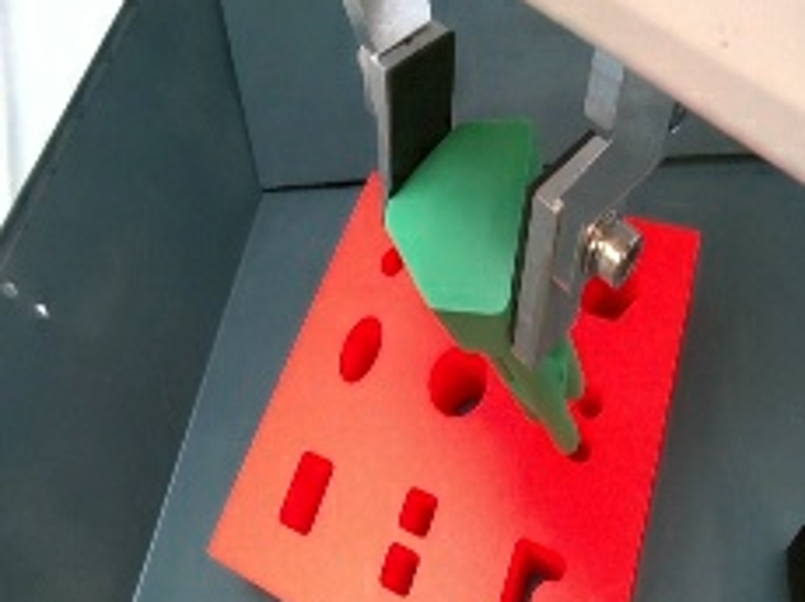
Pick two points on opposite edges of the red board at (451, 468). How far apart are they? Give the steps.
Actual size ≈ 22.8 cm
Edges: (260, 429), (644, 508)
Size in pixels = √((644 - 260)² + (508 - 429)²) = 392 px
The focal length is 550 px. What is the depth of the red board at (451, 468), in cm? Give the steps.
Depth = focal length · actual size / size in pixels = 550 · 22.8 / 392 = 32.0 cm
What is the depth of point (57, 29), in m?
0.463
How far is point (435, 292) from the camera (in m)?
0.136
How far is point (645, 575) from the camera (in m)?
0.302
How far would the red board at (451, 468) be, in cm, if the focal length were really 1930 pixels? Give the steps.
Depth = focal length · actual size / size in pixels = 1930 · 22.8 / 392 = 112.3 cm
